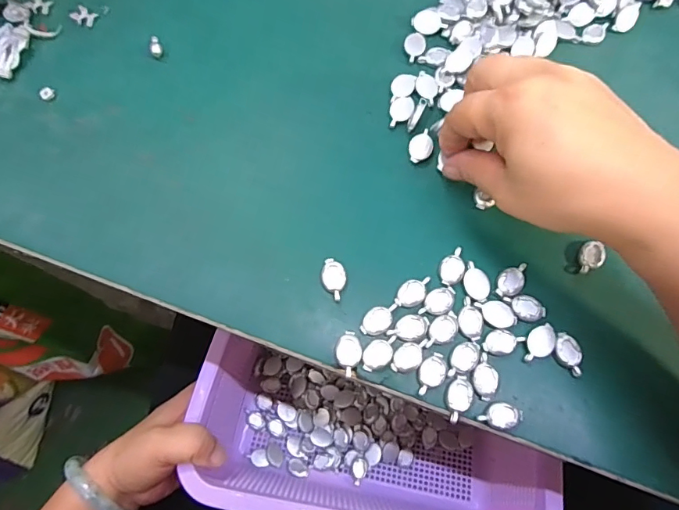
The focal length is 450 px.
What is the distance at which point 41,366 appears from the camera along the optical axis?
2.280ft

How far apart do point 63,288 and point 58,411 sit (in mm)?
435

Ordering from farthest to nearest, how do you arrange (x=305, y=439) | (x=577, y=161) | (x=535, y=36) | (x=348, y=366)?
(x=305, y=439) → (x=535, y=36) → (x=348, y=366) → (x=577, y=161)

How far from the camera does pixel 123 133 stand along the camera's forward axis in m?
0.27

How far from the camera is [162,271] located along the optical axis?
9.83 inches

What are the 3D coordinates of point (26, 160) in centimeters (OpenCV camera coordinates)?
(-18.3, -5.5, 26.3)

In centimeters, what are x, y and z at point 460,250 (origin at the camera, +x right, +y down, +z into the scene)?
(6.9, -0.2, 25.9)

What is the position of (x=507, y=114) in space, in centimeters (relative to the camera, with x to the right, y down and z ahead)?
(7.5, -6.3, 20.2)

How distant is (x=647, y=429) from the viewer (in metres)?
0.24

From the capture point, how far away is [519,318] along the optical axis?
0.25 meters

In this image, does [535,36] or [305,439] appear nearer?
[535,36]

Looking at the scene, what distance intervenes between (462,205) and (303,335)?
0.12 meters

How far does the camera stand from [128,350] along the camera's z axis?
760 mm

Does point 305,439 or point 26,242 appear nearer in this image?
point 26,242

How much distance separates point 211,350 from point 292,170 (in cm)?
15.8

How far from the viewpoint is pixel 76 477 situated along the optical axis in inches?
12.26

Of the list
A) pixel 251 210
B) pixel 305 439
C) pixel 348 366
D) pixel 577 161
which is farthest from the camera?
pixel 305 439

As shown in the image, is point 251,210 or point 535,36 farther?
point 535,36

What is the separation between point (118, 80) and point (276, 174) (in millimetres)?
120

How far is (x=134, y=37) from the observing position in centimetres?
29.4

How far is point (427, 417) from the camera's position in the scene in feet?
1.30

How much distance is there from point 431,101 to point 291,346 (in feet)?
0.57

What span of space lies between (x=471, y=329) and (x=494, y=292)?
1.02 inches
